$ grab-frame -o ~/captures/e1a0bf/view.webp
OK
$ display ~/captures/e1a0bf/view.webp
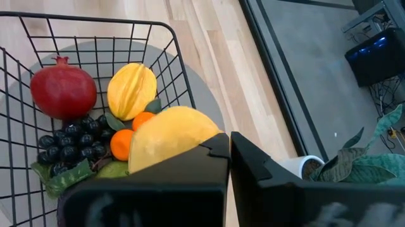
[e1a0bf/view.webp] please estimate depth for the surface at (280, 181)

~0.06 m.

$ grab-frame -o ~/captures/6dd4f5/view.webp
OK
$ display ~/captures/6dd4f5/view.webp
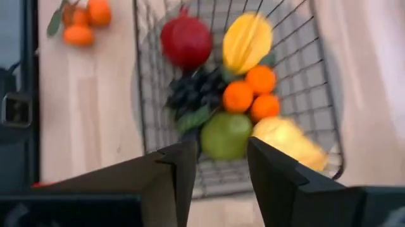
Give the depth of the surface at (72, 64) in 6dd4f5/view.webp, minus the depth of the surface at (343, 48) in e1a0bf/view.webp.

-2.18 m.

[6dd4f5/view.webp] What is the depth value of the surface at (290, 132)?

~0.25 m.

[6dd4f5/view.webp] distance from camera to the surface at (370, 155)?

~0.36 m.

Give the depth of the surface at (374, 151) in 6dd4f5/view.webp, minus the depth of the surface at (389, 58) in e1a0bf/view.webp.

-1.69 m.

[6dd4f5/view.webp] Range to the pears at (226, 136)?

~0.29 m.

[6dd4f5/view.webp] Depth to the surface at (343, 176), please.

~0.35 m.

